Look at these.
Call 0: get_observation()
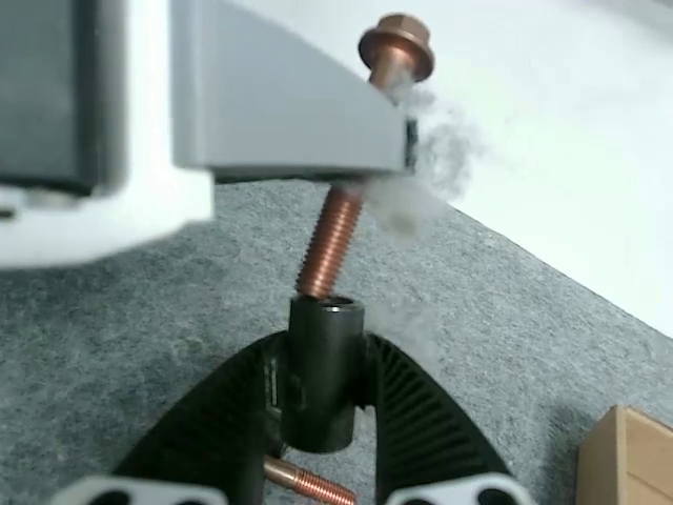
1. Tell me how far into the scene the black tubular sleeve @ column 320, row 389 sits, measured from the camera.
Approximately 112 millimeters.
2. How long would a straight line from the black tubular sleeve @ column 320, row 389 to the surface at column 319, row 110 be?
Close to 65 millimeters.
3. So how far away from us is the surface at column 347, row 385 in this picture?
Depth: 115 millimeters.
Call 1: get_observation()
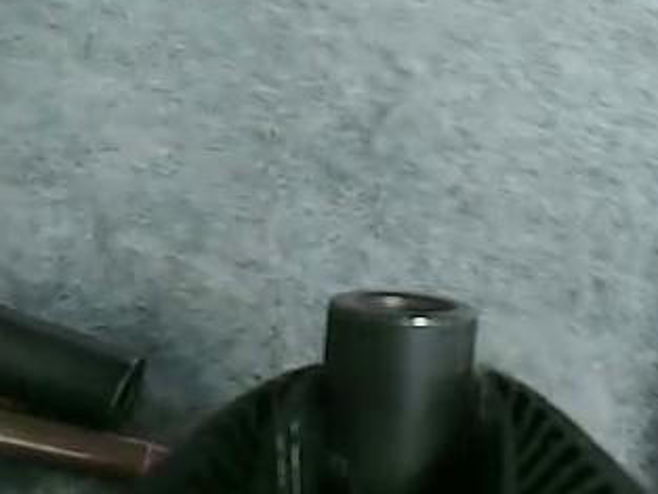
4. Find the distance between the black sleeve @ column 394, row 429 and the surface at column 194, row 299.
approx 126 millimeters
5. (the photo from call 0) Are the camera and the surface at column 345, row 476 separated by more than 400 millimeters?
no
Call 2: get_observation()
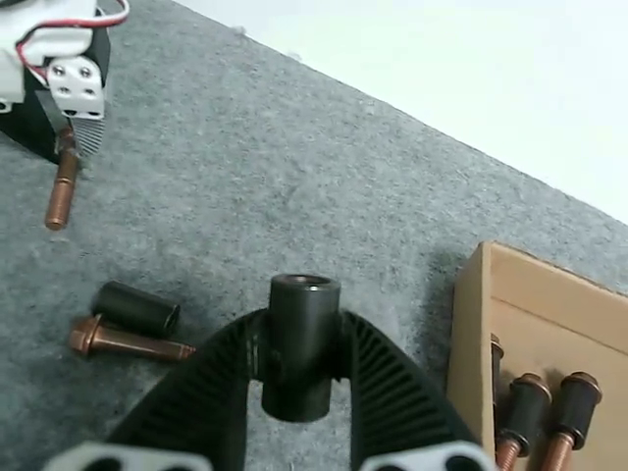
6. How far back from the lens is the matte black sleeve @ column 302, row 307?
114 millimeters or so.
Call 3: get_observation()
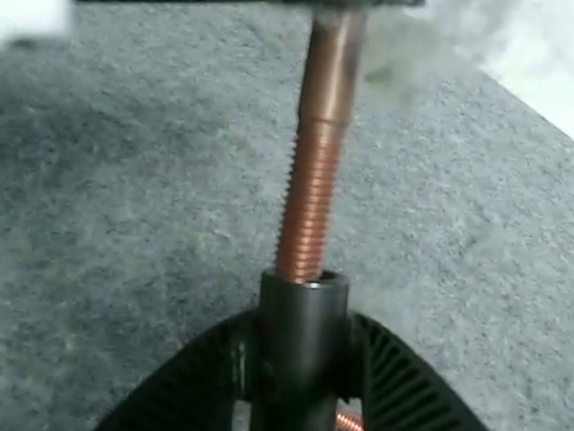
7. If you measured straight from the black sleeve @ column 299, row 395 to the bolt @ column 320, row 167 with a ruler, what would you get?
About 47 millimeters, straight-line.
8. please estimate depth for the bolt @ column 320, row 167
I'd say 108 millimeters.
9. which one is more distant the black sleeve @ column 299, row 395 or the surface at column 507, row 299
The surface at column 507, row 299 sits farther back.
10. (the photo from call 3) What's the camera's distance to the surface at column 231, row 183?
270 millimeters, roughly.
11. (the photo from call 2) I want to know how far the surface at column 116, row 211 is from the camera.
Looks like 244 millimeters.
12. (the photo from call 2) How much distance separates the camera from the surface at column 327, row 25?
That's 414 millimeters.
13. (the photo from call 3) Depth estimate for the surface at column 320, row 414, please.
The depth is 117 millimeters.
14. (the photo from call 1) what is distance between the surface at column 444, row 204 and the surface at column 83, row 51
That's roughly 116 millimeters.
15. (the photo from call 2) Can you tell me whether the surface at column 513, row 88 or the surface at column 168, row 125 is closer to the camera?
The surface at column 168, row 125 is the nearer one.
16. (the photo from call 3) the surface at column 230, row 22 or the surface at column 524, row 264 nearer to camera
The surface at column 524, row 264 is closer.
